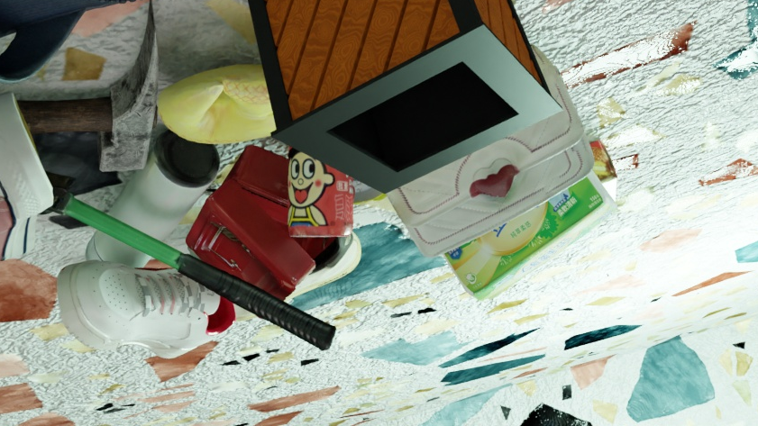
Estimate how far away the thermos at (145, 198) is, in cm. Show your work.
Edges: (196, 142), (111, 261)
Physical size across the view: about 14.8 cm
Size in pixels = sqrt((196 - 111)^2 + (261 - 142)^2) = 146 px
Focal length: about 830 px
Distance from the camera = focal length * physical size / size in pixels = 830 * 14.8 / 146 = 84.1 cm
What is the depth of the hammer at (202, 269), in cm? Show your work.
Edges: (53, 190), (330, 345)
Physical size across the view: about 29.1 cm
Size in pixels = sqrt((330 - 53)^2 + (345 - 190)^2) = 317 px
Distance from the camera = focal length * physical size / size in pixels = 830 * 29.1 / 317 = 76.2 cm
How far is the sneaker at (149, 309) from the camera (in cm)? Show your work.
Edges: (57, 287), (221, 307)
Physical size across the view: about 16.8 cm
Size in pixels = sqrt((221 - 57)^2 + (307 - 287)^2) = 165 px
Distance from the camera = focal length * physical size / size in pixels = 830 * 16.8 / 165 = 84.5 cm
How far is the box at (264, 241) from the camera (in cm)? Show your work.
Edges: (226, 176), (350, 271)
Physical size across the view: about 16.1 cm
Size in pixels = sqrt((350 - 226)^2 + (271 - 176)^2) = 156 px
Distance from the camera = focal length * physical size / size in pixels = 830 * 16.1 / 156 = 85.7 cm
